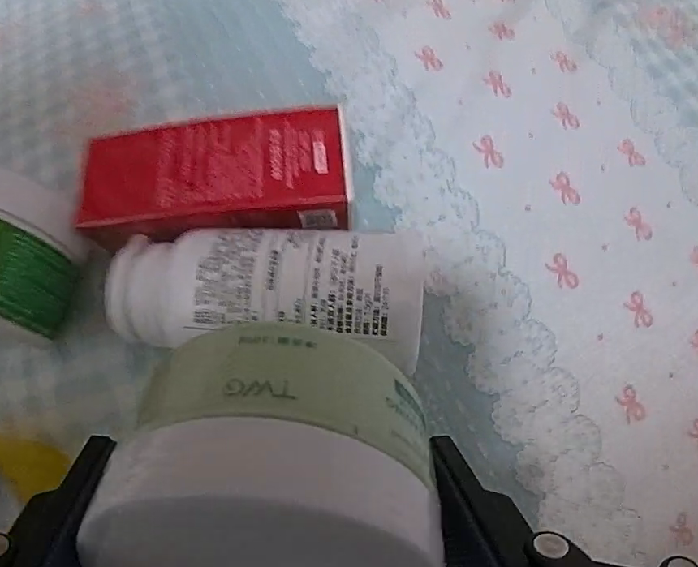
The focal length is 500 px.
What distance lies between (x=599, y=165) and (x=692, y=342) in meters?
0.083

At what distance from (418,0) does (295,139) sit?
134mm

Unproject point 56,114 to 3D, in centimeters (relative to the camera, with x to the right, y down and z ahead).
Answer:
(-14.8, -9.1, 21.6)

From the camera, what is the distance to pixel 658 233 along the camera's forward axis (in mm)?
182

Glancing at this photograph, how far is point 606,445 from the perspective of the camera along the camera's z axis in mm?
156

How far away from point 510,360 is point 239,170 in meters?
0.112

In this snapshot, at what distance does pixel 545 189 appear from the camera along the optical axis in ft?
0.622

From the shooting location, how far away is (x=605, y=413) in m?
0.160

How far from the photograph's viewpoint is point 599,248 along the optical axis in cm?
18.1

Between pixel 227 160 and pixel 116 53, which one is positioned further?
pixel 116 53

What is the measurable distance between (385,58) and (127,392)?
0.597ft

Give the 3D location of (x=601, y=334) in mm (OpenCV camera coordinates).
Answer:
(96, 18, 170)

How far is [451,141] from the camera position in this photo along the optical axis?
0.198m

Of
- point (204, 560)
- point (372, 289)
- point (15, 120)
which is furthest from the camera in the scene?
point (15, 120)

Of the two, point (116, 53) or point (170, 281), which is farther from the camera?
point (116, 53)

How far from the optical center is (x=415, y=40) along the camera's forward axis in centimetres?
21.9

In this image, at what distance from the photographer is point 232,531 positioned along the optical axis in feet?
0.225

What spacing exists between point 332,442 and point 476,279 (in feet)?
0.373

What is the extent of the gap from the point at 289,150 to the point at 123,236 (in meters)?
0.066

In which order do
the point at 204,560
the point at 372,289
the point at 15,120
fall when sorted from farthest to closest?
1. the point at 15,120
2. the point at 372,289
3. the point at 204,560

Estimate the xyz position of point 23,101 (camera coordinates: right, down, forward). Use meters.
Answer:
(-0.176, -0.106, 0.222)

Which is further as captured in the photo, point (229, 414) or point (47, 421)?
point (47, 421)

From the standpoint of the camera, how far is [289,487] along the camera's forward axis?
69 millimetres
